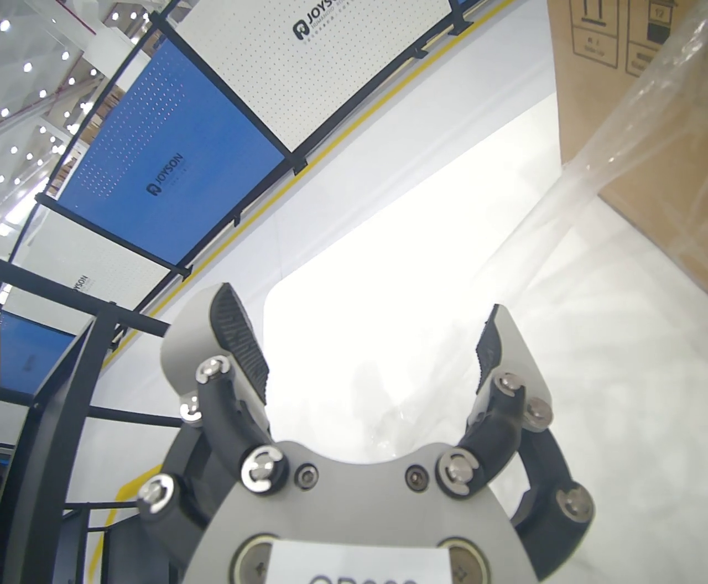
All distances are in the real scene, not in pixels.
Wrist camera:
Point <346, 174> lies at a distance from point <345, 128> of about 59.6 cm.
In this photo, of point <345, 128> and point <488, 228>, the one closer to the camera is point <488, 228>.
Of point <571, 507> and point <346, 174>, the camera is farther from point <346, 174>.
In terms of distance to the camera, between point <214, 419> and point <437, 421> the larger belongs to point <437, 421>.
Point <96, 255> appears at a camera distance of 198.8 cm.
